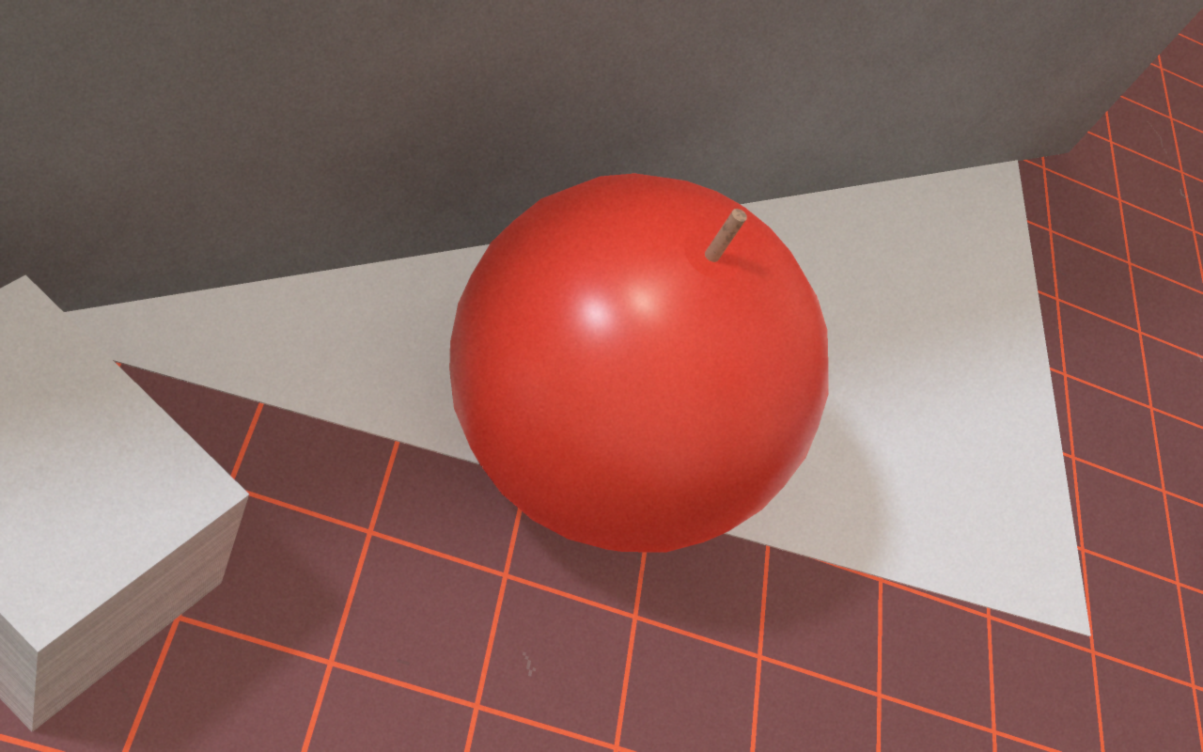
**In this picture, how far from the camera is the block seen at (92,510)?
A) 31.1cm
B) 18.1cm**
B) 18.1cm

**Is the distance from the camera to the spot at (380,406) smaller than the distance from the camera to the spot at (1131,18)?
A) Yes
B) No**
A) Yes

**What distance separates the spot at (672,150) from the camera?
A) 18.0cm
B) 27.8cm**
B) 27.8cm

**Estimate the camera's range to the spot at (511,236).
A) 21.8cm
B) 14.3cm
C) 33.2cm**
A) 21.8cm

**Where along the depth axis is the spot at (452,269), counting from the camera?
A) 15.1cm
B) 26.9cm**
B) 26.9cm

**Depth of the spot at (5,267) from the viewer?
A) 21.4cm
B) 38.1cm**
A) 21.4cm

